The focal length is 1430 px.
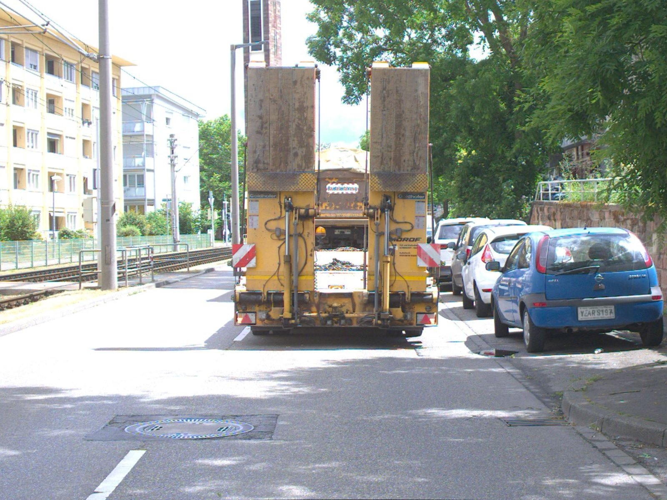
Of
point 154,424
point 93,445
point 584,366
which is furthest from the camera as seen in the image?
point 584,366

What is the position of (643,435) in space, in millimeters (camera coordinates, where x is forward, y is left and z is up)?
(9801, -2130, -1269)

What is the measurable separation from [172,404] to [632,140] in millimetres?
4710

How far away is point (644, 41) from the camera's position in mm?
9606

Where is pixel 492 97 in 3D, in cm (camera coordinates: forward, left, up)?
(3970, -442, 423)

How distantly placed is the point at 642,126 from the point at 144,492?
13.9 feet

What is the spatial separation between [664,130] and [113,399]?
539 centimetres

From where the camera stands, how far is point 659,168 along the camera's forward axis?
1043cm

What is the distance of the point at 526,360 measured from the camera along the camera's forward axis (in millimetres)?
16317

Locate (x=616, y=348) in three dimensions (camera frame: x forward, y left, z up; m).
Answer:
(17.15, -3.40, -1.18)

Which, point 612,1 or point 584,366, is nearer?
point 612,1

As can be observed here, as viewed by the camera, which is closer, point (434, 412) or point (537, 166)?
point (434, 412)

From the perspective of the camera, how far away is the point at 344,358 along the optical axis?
1660 cm

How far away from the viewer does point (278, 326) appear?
17467mm

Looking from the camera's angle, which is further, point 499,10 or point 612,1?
point 499,10

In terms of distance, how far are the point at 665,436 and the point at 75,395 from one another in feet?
18.3

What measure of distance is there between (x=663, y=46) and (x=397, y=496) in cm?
357

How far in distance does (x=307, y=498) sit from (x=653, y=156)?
3.62 meters

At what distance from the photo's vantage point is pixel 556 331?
16703 mm

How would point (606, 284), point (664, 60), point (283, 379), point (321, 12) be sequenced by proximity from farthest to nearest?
point (321, 12) > point (606, 284) > point (283, 379) > point (664, 60)

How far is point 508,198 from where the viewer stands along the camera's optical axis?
135ft

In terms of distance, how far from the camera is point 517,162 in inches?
1607

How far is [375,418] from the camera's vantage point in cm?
1139
